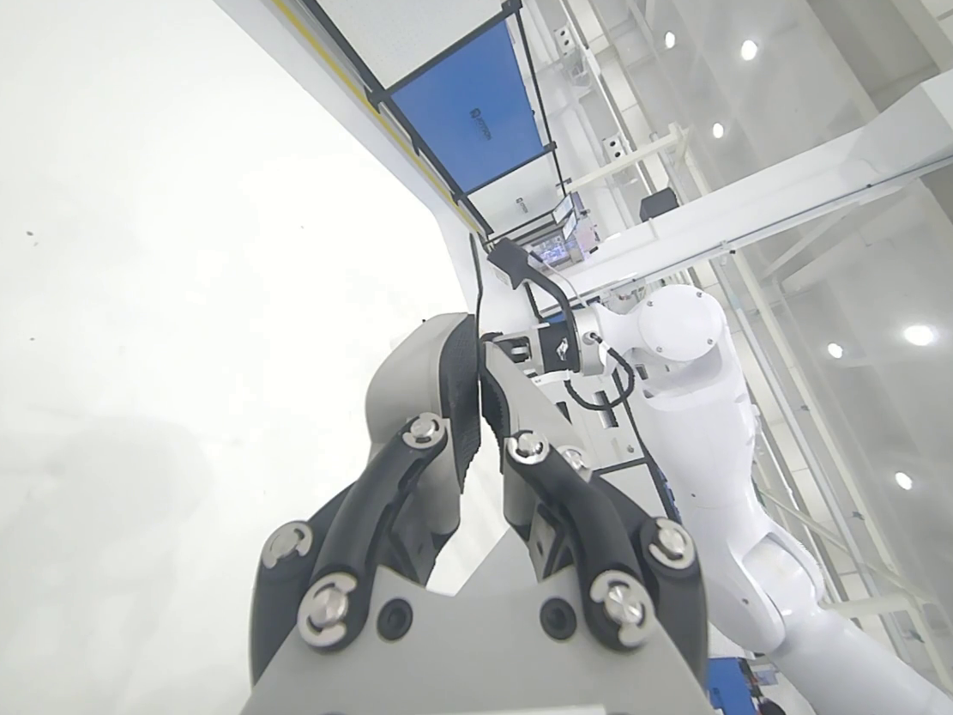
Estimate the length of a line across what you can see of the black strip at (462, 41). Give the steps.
True span ≈ 89.0 cm
Edges: (387, 96), (520, 0)
Span in pixels = √((520 - 387)² + (96 - 0)²) = 164 px
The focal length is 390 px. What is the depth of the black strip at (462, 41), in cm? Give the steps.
Distance = focal length · true span / span in pixels = 390 · 89.0 / 164 = 211.6 cm
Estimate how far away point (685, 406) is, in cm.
38.2
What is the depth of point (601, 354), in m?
0.363
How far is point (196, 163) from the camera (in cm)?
27.2
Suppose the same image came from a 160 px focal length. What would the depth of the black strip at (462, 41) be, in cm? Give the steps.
Distance = focal length · true span / span in pixels = 160 · 89.0 / 164 = 86.8 cm
